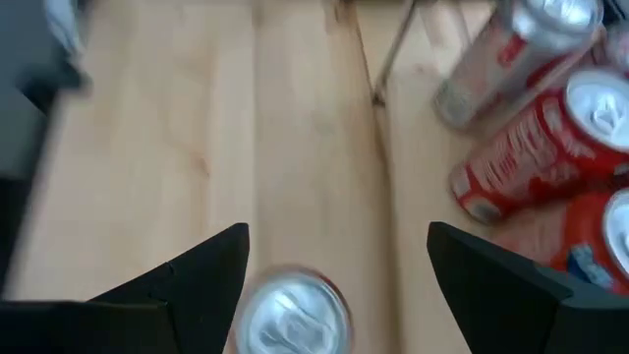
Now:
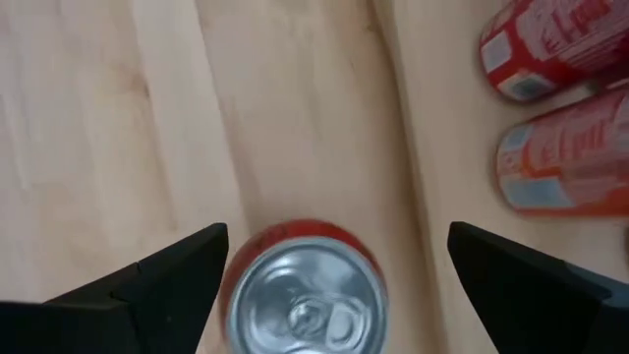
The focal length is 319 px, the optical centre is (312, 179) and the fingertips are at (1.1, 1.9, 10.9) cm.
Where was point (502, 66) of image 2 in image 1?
[466, 194]
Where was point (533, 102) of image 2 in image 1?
[490, 223]
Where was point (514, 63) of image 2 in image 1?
[472, 192]
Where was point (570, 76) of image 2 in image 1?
[508, 205]
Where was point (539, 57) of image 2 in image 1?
[487, 190]
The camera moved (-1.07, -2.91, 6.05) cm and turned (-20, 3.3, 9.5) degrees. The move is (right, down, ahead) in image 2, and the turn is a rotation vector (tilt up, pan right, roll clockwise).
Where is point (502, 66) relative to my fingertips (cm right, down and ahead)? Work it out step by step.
Same point in image 1: (466, 194)
Lens distortion: small
Without the rotation = (466, 194) rotated by (20, -3.3, -9.5) degrees = (443, 55)
Shift in x = 443 - 502 = -59 px
Pixels from centre = 443 - 312 = 131 px
Depth = (focal length * move right - pixels from centre * move ahead) / shift = (319 * (-1.07) - 131 * 6.05) / (-59) = (-341.33 - 792.55) / (-59) = -1133.88 / (-59) = 19.2 cm
Right of the camera: about 11.6 cm
Down from the camera: about -6.9 cm
From the fingertips = (right, down, depth) - fingertips = (11.6, -6.9, 19.2) - (1.1, 1.9, 10.9) = (10.5, -8.8, 8.3) cm
Between the fingers? no
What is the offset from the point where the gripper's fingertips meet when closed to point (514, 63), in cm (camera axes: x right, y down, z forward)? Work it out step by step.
Same point in image 1: (472, 192)
Lens distortion: small
Without the rotation = (472, 192) rotated by (20, -3.3, -9.5) degrees = (449, 52)
Shift in x = 449 - 514 = -65 px
Pixels from centre = 449 - 312 = 137 px
Depth = (focal length * move right - pixels from centre * move ahead) / shift = (319 * (-1.07) - 137 * 6.05) / (-65) = (-341.33 - 828.85) / (-65) = -1170.18 / (-65) = 18.0 cm
Right of the camera: about 11.6 cm
Down from the camera: about -6.6 cm
From the fingertips = (right, down, depth) - fingertips = (11.6, -6.6, 18.0) - (1.1, 1.9, 10.9) = (10.5, -8.5, 7.1) cm
Between the fingers? no
